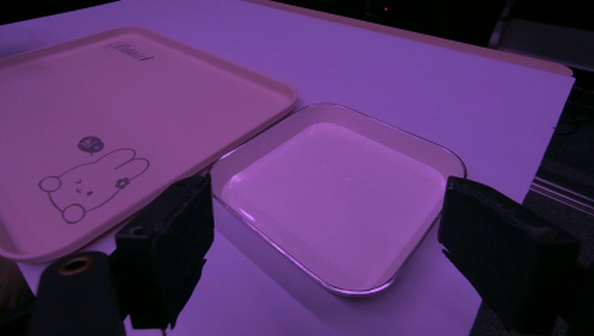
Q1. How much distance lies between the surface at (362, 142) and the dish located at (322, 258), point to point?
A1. 12.3 cm

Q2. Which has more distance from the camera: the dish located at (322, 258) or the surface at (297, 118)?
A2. The surface at (297, 118)

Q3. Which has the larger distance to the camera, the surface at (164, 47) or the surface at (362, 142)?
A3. The surface at (164, 47)

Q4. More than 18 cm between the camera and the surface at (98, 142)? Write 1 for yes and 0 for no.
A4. 1

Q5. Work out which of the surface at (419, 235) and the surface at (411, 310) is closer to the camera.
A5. The surface at (411, 310)

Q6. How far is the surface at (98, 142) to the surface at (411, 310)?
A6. 29.4 cm

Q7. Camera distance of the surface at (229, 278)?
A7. 18.8 cm

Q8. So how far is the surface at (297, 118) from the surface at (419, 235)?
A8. 14.6 cm

